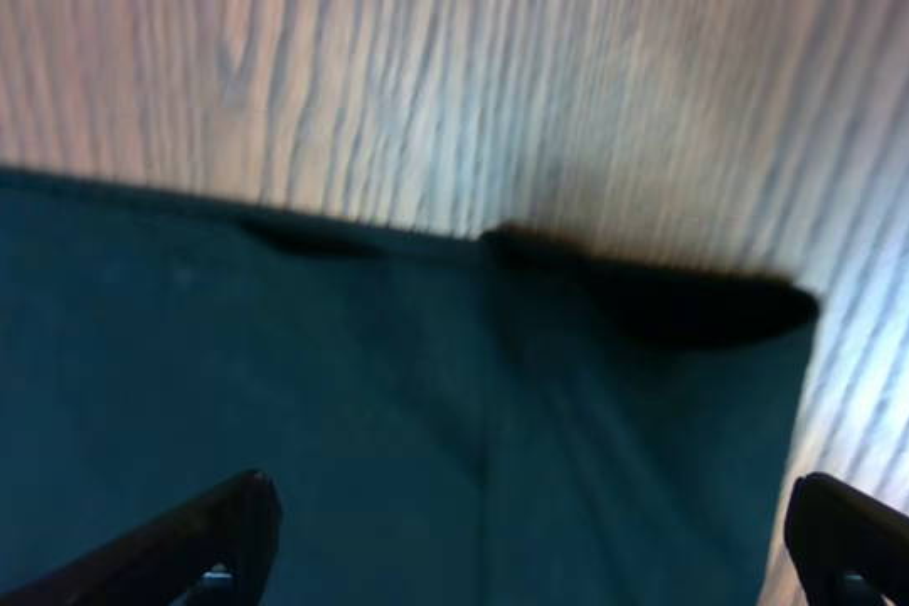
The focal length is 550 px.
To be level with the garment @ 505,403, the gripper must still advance 8.6 centimeters.
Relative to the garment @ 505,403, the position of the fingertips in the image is lower.
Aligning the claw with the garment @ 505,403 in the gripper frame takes 1.0 centimeters left and 4.0 centimeters down.
